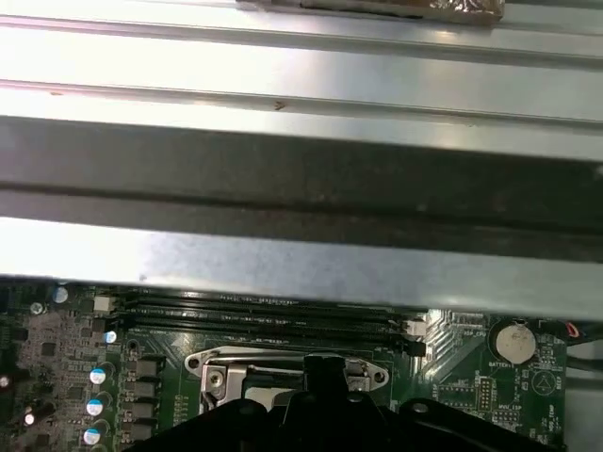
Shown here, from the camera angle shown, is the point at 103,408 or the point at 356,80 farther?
the point at 356,80

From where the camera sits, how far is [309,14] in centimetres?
22.4

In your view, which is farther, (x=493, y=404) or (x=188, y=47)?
(x=188, y=47)

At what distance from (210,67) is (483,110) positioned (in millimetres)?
165

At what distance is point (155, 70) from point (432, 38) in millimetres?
168

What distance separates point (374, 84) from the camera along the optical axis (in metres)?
0.223

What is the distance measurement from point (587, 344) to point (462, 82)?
6.54 inches

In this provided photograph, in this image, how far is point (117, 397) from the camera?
0.613 ft

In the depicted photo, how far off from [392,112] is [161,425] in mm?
212

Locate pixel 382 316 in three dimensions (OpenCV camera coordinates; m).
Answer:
(0.040, 0.042, 0.182)

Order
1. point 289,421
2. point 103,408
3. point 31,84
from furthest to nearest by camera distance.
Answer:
point 31,84
point 103,408
point 289,421

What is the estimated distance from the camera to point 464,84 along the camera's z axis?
22.2 cm

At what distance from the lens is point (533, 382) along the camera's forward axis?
0.189m

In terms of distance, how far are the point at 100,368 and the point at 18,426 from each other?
54 mm

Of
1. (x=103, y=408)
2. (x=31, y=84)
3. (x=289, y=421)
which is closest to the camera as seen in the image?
(x=289, y=421)

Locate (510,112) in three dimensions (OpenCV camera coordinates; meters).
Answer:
(0.125, -0.070, 0.220)

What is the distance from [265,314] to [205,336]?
3.2 cm

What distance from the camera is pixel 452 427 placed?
99 millimetres

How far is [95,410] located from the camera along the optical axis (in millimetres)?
179

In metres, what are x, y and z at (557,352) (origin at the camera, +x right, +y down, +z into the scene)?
(0.133, 0.063, 0.190)

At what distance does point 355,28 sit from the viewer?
224 millimetres

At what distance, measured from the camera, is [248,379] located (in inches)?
7.22

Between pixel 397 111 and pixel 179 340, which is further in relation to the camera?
pixel 397 111
